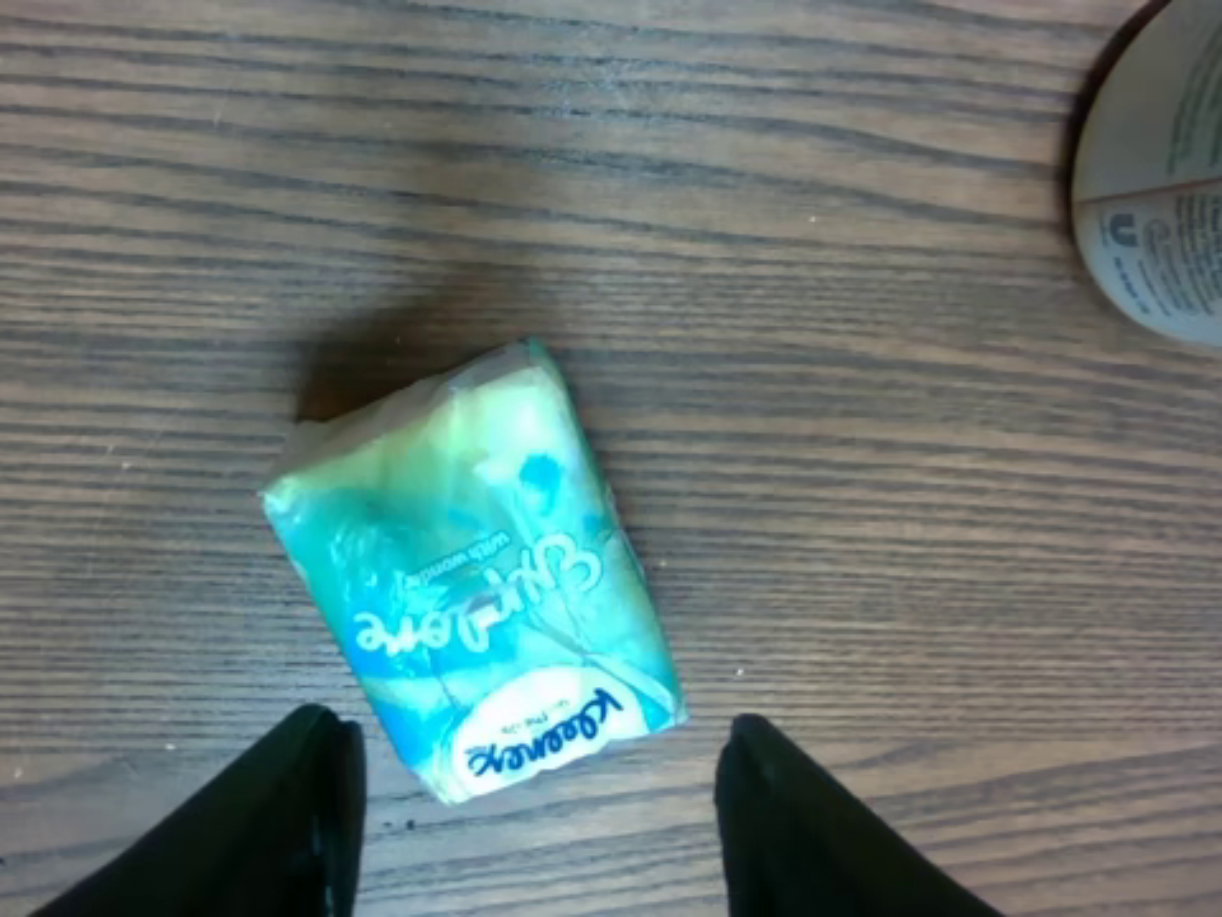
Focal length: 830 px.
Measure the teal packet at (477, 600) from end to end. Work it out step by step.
Real size ≈ 6.7 cm
Edges: (394, 395), (545, 768)
Apparent size = √((545 − 394)² + (768 − 395)²) = 402 px
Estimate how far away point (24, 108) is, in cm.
13.5
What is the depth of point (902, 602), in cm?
17.9
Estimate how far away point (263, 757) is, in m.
0.078
